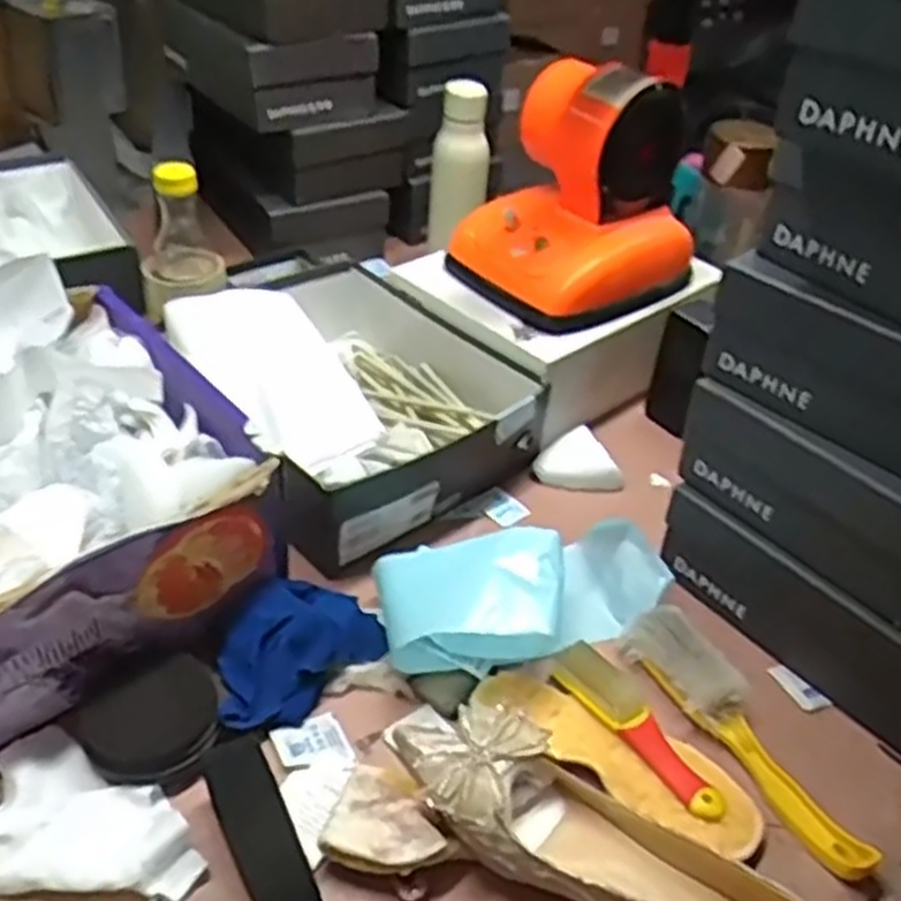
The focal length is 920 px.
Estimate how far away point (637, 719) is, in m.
0.646
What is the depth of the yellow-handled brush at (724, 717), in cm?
65.8
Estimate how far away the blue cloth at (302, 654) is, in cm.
68.3
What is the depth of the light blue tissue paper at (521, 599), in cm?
72.0
